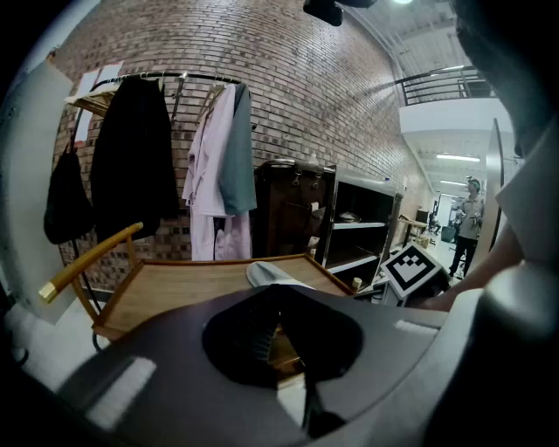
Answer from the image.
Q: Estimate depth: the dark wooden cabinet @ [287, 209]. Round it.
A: The range from the camera to the dark wooden cabinet @ [287, 209] is 55 centimeters.
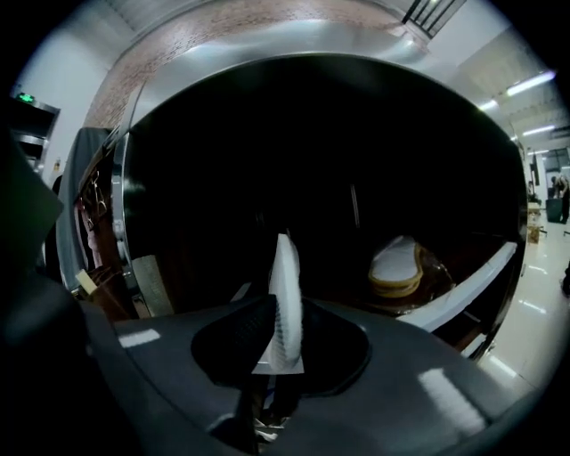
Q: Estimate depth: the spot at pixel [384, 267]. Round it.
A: The range from the camera to the spot at pixel [384, 267] is 18 centimeters.
